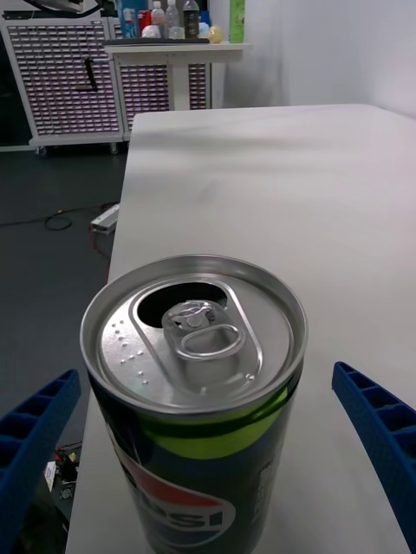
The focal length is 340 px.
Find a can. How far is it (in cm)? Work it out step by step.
Location: (197, 387)
Edge pixels: (99, 404), (291, 404)
Apparent size = 291 - 99 = 192 px
Physical size ≈ 4.2 cm
Depth = focal length × physical size / apparent size = 340 × 4.2 / 192 = 7.4 cm
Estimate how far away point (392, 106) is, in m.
0.799
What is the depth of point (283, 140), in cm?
59.3
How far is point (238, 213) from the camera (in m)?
0.358
